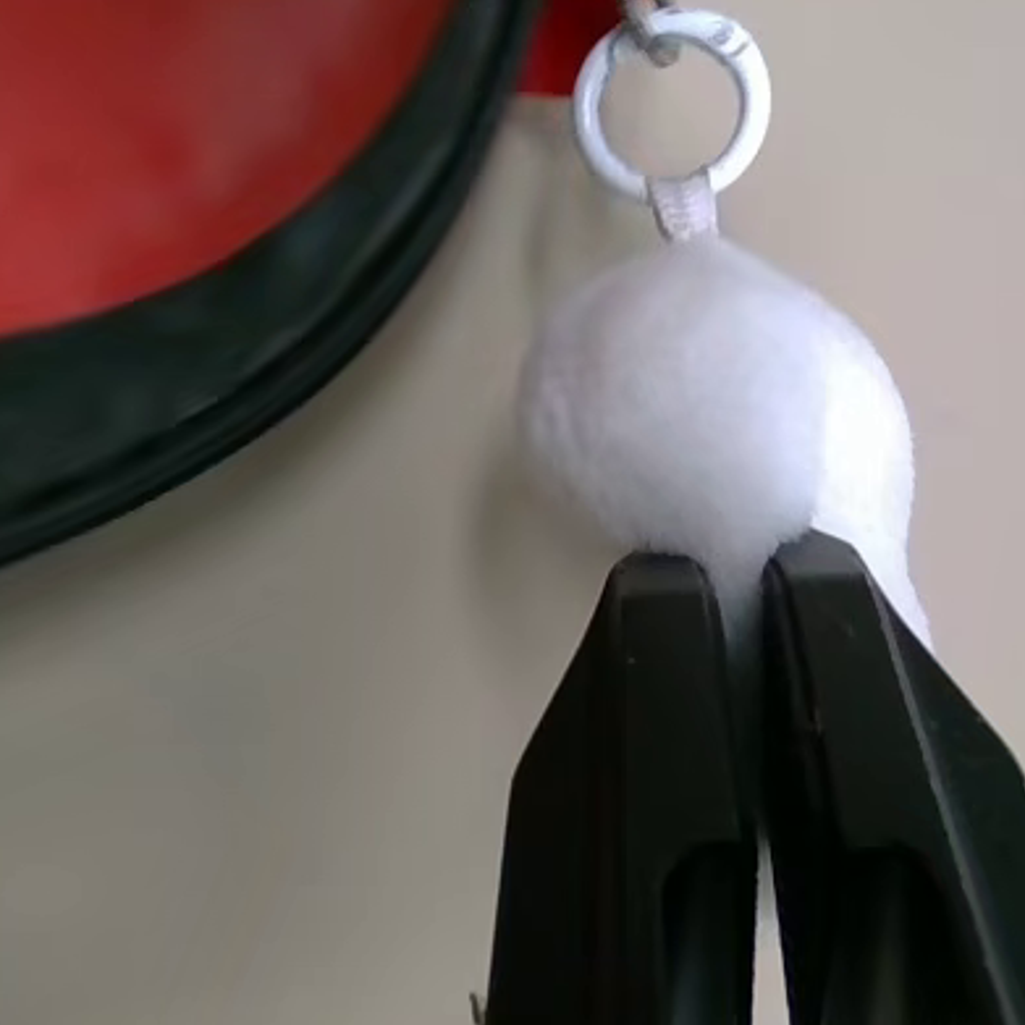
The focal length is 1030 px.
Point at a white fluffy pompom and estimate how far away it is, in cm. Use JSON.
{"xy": [709, 410], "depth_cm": 8.9}
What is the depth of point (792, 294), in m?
0.10
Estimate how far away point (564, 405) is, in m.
0.10
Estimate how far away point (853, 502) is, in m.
0.09
